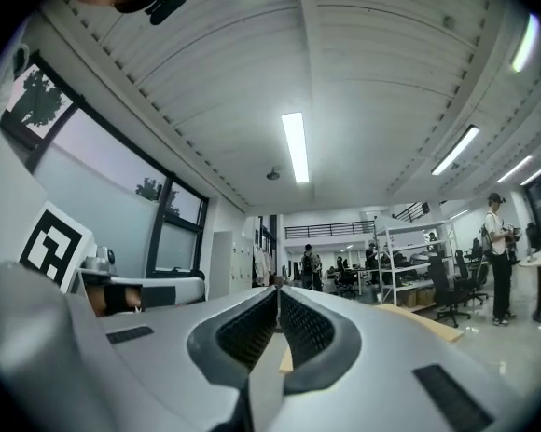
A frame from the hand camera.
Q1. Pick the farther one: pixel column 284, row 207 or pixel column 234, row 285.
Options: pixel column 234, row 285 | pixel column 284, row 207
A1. pixel column 284, row 207

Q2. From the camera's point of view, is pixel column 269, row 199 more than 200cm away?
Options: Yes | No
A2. Yes

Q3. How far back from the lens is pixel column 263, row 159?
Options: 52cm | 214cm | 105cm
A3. 214cm

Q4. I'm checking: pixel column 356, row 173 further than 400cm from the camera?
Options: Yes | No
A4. No

